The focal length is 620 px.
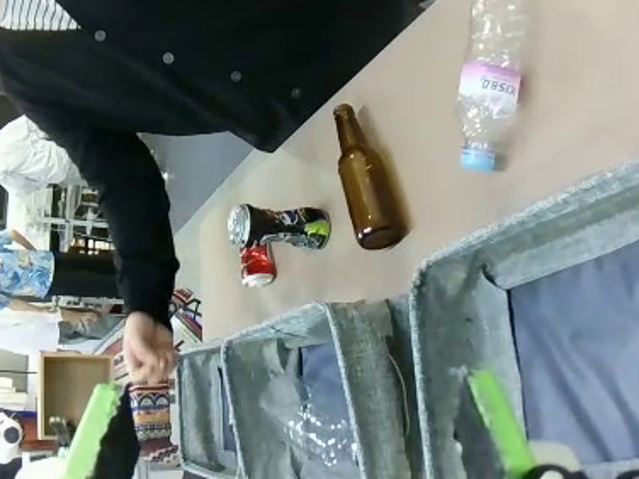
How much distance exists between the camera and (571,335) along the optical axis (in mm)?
470

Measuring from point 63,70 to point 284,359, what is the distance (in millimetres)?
516

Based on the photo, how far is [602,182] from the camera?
0.37 metres

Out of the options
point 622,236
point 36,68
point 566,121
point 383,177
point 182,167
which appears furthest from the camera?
point 182,167

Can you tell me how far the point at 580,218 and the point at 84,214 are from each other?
4.73m

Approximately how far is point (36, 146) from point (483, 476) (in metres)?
4.46

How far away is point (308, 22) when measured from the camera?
0.84m

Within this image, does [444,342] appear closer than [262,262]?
Yes

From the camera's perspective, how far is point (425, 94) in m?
0.67

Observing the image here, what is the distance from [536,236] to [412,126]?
0.839 feet

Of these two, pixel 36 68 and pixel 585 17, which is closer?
pixel 585 17

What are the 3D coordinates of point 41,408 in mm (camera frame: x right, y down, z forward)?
(-1230, 768, 2483)

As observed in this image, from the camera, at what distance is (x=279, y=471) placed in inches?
31.63

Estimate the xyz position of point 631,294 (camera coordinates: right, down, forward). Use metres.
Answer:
(0.235, 0.043, 0.422)

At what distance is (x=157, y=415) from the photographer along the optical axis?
220.6 centimetres

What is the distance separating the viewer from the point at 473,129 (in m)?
0.55

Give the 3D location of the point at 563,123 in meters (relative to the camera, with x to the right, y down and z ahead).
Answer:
(0.211, -0.098, 0.495)

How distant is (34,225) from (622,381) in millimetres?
4652

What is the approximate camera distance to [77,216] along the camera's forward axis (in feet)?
15.25

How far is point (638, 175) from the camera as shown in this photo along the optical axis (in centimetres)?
35.2

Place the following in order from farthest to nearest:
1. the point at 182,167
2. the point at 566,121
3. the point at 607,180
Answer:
the point at 182,167
the point at 566,121
the point at 607,180

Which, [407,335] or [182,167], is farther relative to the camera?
[182,167]

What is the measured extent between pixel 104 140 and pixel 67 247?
4026 millimetres
